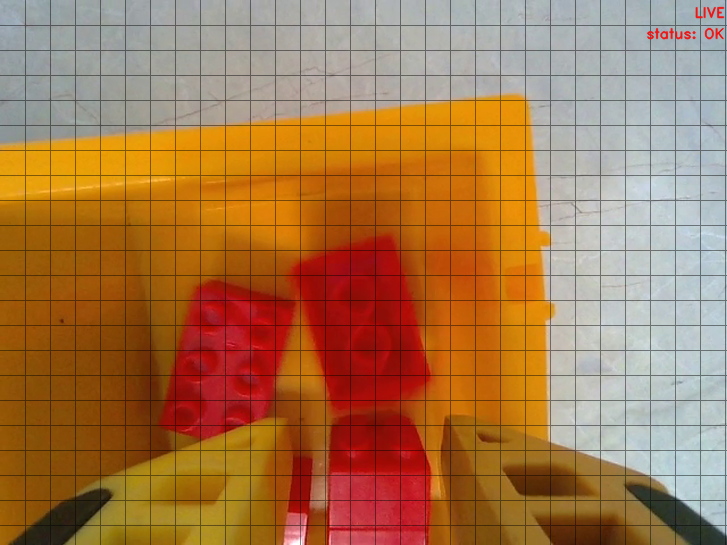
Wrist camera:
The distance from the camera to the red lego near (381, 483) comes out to thirteen centimetres.
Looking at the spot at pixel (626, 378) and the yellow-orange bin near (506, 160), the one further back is the spot at pixel (626, 378).
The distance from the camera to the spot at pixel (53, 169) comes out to eight centimetres.
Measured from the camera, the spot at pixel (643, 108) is sixteen centimetres away.
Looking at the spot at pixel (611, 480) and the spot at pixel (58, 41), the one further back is the spot at pixel (58, 41).
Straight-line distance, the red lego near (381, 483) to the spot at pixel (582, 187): twelve centimetres.
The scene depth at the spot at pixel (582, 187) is sixteen centimetres.
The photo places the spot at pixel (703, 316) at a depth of seventeen centimetres.
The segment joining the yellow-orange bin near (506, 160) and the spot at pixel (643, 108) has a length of eleven centimetres.
